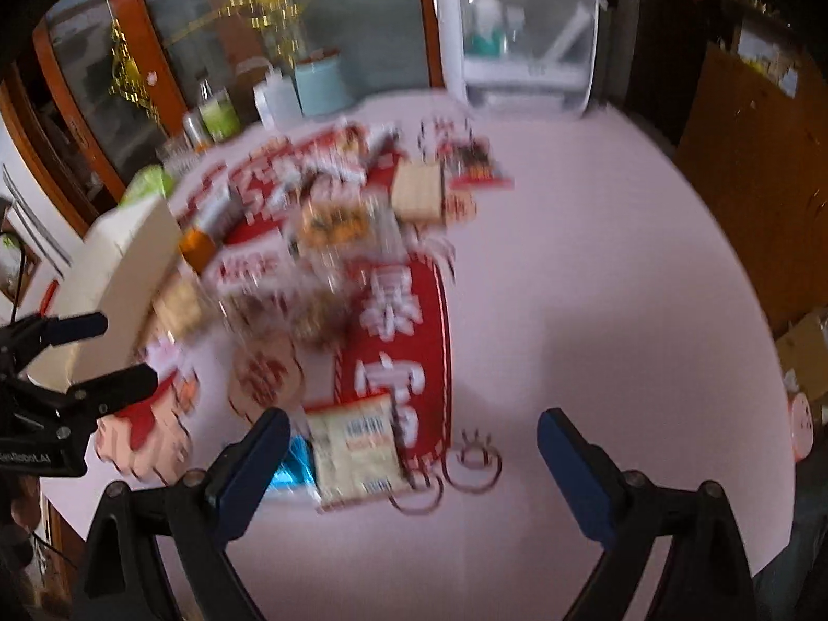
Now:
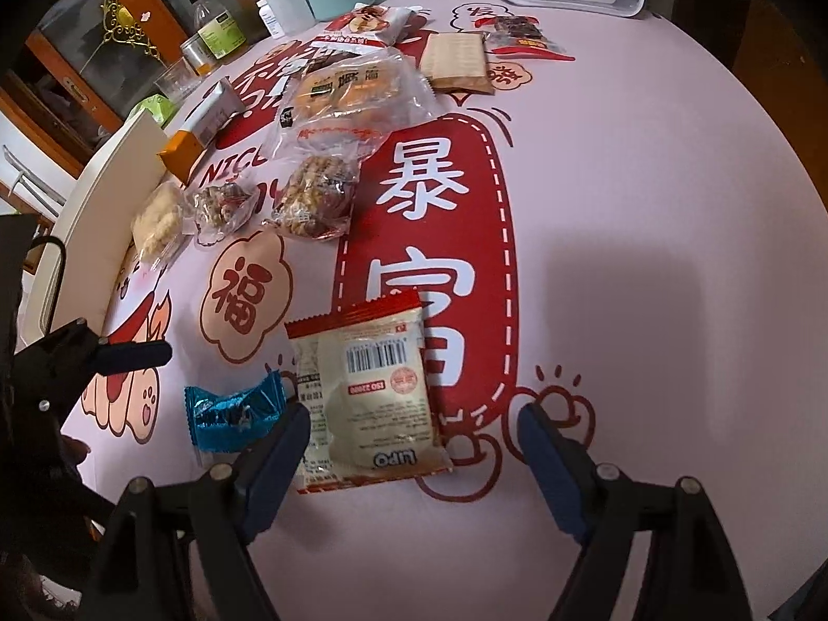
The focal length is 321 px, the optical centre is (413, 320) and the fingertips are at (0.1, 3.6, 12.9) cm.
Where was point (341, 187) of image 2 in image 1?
[337, 313]
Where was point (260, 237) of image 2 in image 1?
[275, 339]
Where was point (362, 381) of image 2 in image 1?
[357, 442]
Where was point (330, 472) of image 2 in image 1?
[337, 496]
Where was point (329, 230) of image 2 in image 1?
[328, 342]
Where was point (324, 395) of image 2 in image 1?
[332, 451]
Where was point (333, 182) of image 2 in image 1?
[332, 310]
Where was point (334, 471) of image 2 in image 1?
[339, 495]
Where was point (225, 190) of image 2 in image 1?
[248, 300]
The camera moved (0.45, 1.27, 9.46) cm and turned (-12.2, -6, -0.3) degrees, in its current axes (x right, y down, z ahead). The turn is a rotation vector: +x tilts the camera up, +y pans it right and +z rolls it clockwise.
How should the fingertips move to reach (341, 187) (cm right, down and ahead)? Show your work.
Same point in image 1: (337, 313)
Lens distortion: too large to triangulate
Depth ≈ 16.1 cm
Right of the camera ≈ -3.9 cm
Down from the camera ≈ -7.2 cm
From the fingertips = (right, down, depth) - fingertips = (-3.9, -7.2, 16.1) - (0.1, 3.6, 12.9) = (-4.0, -10.8, 3.2) cm
Between the fingers? no
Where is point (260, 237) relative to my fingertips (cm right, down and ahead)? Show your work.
Same point in image 1: (275, 339)
Lens distortion: too large to triangulate
Depth ≈ 19.5 cm
Right of the camera ≈ -10.4 cm
Down from the camera ≈ -5.6 cm
From the fingertips = (right, down, depth) - fingertips = (-10.4, -5.6, 19.5) - (0.1, 3.6, 12.9) = (-10.5, -9.2, 6.6) cm
Between the fingers? no
